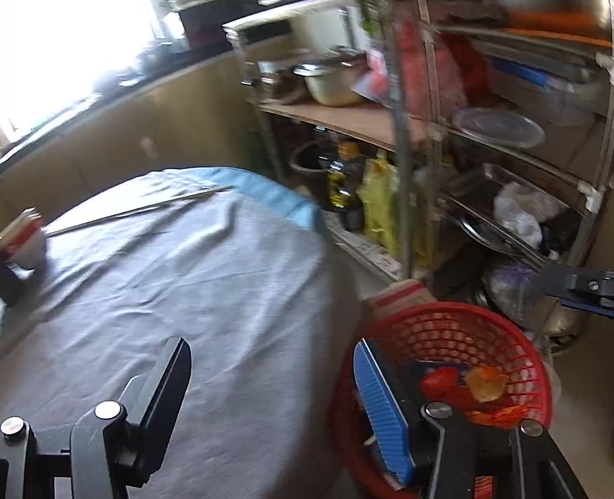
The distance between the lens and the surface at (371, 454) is 12 in.
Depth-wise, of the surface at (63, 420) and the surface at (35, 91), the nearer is the surface at (63, 420).
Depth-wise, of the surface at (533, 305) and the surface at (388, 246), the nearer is the surface at (533, 305).
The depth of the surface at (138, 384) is 3 in.
